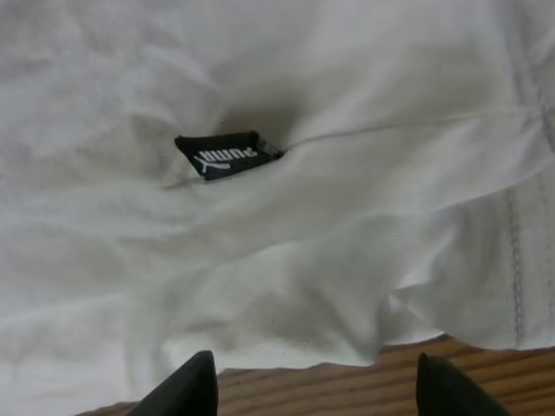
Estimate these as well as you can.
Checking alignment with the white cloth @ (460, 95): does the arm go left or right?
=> right
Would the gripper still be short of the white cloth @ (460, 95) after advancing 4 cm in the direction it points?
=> no
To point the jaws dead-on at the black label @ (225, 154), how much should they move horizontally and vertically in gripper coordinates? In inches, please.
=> left by 0.9 in; up by 1.7 in
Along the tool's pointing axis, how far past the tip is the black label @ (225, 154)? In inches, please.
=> 0.9 in
